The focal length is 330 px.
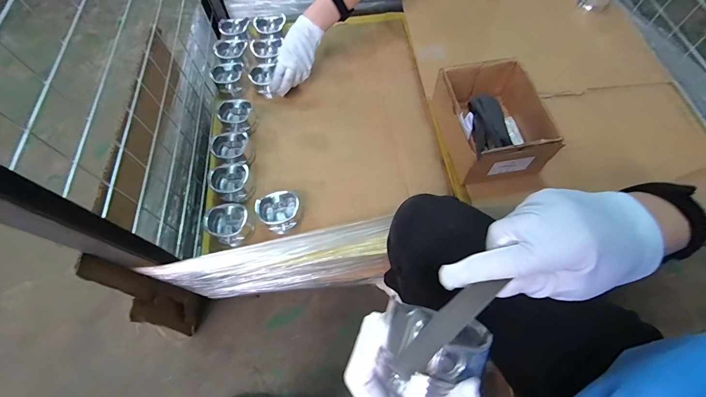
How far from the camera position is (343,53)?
0.83 m

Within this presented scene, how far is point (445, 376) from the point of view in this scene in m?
0.22

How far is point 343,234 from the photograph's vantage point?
0.52 m

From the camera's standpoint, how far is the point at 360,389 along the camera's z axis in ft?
0.78

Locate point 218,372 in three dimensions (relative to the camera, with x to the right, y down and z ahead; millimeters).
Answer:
(-312, 403, 771)

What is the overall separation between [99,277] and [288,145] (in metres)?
0.40

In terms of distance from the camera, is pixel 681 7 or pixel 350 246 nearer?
pixel 350 246

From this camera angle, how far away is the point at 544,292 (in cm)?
24.2

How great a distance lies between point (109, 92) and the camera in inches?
39.81

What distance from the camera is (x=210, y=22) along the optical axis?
2.685 feet

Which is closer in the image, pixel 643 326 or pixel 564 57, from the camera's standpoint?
pixel 643 326

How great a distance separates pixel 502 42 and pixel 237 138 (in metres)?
0.68

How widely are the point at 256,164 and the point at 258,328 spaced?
0.40 metres

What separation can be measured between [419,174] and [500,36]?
1.462 ft

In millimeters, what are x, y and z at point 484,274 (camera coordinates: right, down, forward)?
(96, 56, 242)

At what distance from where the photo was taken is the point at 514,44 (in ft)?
2.62

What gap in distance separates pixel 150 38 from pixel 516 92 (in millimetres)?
634

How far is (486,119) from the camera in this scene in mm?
573

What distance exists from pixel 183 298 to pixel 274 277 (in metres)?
0.25

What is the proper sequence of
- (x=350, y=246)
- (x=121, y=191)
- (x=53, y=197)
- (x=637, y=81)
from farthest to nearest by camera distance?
(x=637, y=81) > (x=350, y=246) > (x=121, y=191) > (x=53, y=197)

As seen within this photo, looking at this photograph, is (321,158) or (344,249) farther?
(321,158)

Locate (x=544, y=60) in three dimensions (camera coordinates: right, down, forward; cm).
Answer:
(45.1, -32.4, 78.0)

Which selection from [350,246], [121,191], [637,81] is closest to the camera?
[121,191]
